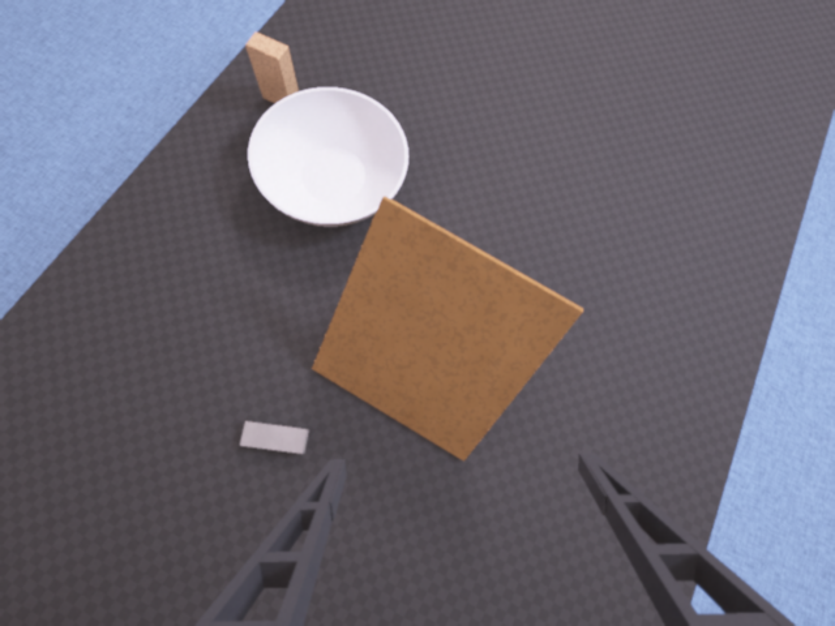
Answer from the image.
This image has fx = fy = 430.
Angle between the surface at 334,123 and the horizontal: 34 deg
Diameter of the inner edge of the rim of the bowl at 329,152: 0.143 metres
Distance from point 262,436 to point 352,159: 0.284 metres
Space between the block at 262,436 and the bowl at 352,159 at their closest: 0.179 metres
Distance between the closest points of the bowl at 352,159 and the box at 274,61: 0.017 metres
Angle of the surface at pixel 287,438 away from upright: 90 deg
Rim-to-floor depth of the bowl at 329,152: 0.037 metres
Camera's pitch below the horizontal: 73 deg
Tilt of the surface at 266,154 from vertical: 43 deg
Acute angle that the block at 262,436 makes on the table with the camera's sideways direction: 7 deg
